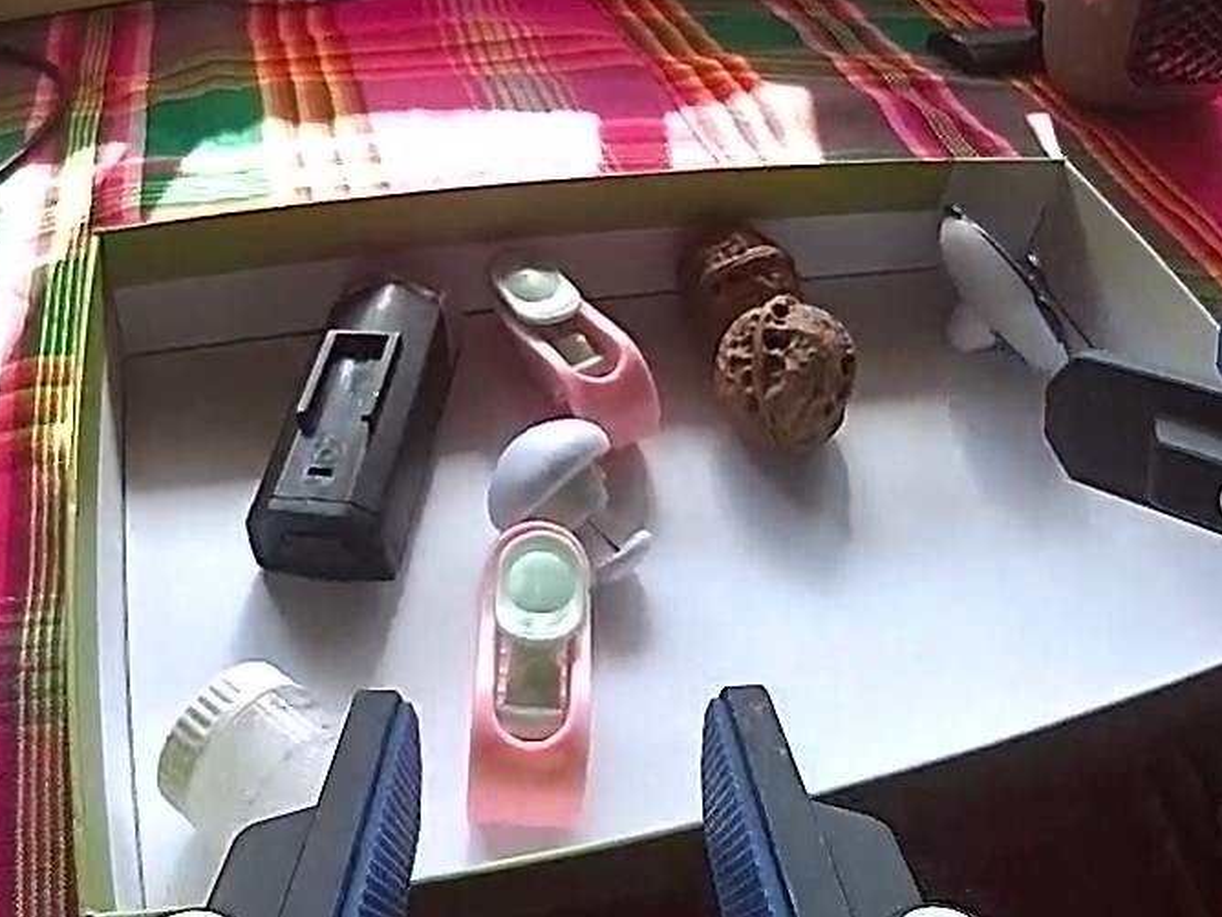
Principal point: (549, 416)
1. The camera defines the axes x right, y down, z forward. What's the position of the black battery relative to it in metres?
(-0.038, 0.011, 0.192)
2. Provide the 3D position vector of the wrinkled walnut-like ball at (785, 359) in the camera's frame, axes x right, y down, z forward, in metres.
(0.046, -0.015, 0.222)
